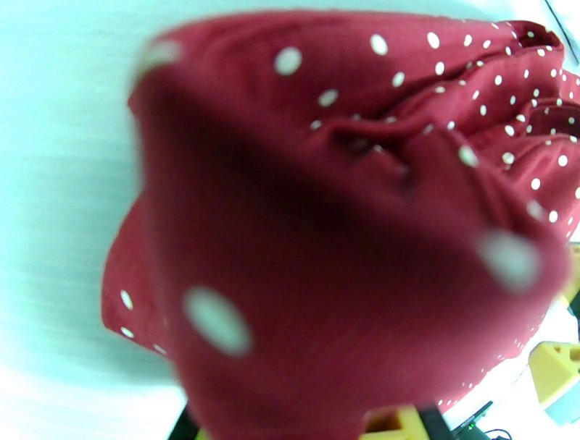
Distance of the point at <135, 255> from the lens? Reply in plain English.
The camera is 6.0 cm from the point at <135, 255>.
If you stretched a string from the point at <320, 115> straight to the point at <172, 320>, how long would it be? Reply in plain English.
I get 6.2 cm.
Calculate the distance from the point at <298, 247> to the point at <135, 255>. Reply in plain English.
Around 3.8 cm.
